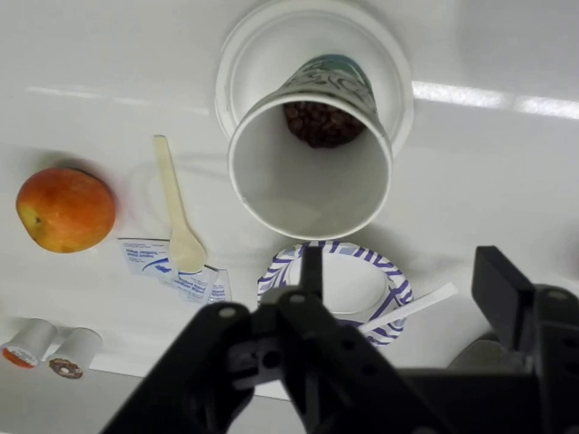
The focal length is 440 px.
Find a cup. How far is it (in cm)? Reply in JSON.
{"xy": [312, 191], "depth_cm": 28.6}
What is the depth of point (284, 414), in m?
0.574
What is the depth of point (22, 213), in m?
0.372
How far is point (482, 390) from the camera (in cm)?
9.1
